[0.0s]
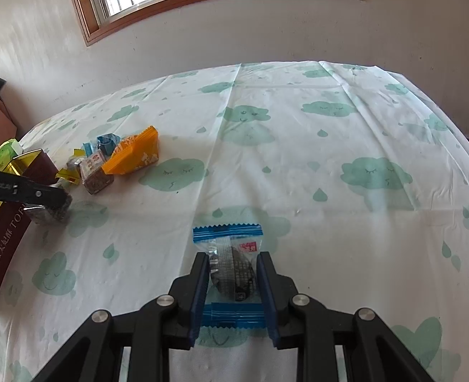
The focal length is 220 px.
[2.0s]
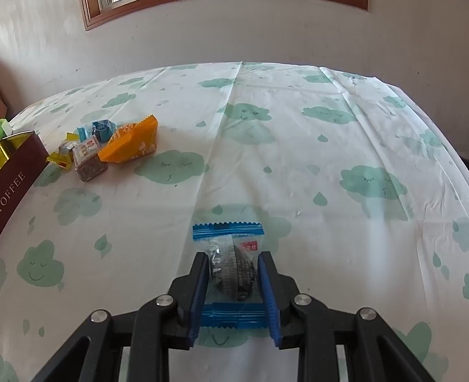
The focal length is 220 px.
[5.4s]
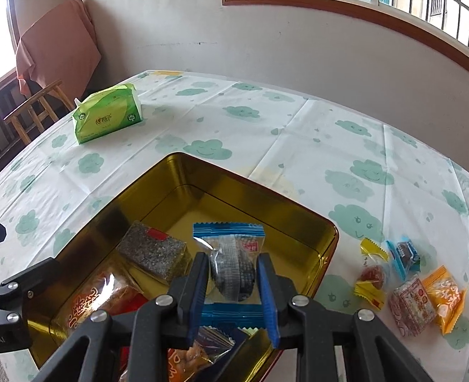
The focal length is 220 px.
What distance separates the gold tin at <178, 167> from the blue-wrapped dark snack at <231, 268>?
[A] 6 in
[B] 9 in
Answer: [A] 6 in
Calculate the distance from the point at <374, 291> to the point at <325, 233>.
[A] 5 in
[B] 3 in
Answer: [B] 3 in
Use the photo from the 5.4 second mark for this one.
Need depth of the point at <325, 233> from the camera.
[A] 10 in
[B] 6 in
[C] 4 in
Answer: [B] 6 in
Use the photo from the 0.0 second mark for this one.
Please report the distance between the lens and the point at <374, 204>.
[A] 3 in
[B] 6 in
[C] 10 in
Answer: [B] 6 in
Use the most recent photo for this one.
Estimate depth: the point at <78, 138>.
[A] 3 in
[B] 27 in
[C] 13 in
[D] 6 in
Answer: [C] 13 in
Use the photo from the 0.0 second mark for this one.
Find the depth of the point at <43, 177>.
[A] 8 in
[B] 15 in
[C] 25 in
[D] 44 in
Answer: [A] 8 in
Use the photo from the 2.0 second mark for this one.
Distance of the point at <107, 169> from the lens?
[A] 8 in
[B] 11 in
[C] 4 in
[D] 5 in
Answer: [A] 8 in
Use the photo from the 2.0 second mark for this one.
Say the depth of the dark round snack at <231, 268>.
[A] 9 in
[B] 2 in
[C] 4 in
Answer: [C] 4 in
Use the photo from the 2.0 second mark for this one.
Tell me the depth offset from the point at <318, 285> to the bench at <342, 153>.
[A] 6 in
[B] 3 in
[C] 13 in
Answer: [B] 3 in
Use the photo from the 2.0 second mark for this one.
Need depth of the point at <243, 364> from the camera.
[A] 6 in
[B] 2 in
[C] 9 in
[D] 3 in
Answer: [D] 3 in
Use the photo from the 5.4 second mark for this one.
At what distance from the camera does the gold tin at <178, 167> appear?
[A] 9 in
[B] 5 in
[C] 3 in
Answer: [A] 9 in
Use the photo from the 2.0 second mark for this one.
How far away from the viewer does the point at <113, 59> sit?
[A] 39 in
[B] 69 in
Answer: [A] 39 in
